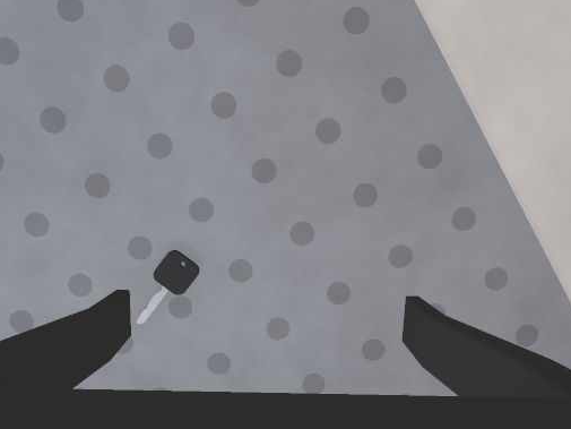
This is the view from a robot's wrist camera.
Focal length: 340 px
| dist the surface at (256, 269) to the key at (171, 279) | 5.8 cm |
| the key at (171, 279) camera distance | 22.6 cm |
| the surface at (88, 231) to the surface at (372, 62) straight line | 21.9 cm |
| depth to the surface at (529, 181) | 23.8 cm |
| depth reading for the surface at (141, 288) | 22.9 cm |
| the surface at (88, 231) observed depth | 22.2 cm |
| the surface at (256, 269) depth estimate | 23.2 cm |
